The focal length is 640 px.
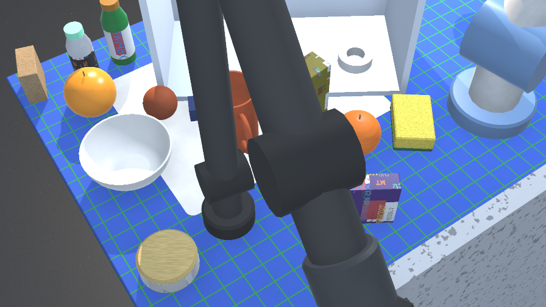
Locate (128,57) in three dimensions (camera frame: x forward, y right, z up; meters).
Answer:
(1.142, -0.257, 0.171)

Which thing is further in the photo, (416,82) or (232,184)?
(416,82)

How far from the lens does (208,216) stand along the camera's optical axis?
2.989 feet

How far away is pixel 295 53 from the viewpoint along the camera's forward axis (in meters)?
0.438

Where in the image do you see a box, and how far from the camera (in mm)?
(378,197), 888 mm

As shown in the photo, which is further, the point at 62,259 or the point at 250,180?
the point at 62,259

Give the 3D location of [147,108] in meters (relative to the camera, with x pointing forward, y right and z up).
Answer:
(1.035, -0.203, 0.073)

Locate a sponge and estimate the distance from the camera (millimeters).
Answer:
(412, 122), 1018 millimeters

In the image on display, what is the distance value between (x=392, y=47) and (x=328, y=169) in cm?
76.0

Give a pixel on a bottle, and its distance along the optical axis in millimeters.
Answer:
[79, 47], 1051 millimeters

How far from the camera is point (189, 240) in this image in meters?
0.888

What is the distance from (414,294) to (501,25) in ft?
1.698

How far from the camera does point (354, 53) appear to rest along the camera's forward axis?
114.1cm

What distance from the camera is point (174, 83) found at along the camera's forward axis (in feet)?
3.627

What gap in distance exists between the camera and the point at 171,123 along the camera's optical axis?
3.491 feet

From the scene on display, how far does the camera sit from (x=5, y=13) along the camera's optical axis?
230.2 centimetres

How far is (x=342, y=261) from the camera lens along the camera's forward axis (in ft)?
1.456

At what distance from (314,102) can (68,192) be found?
1.518 meters

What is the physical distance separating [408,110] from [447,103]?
8.4 cm
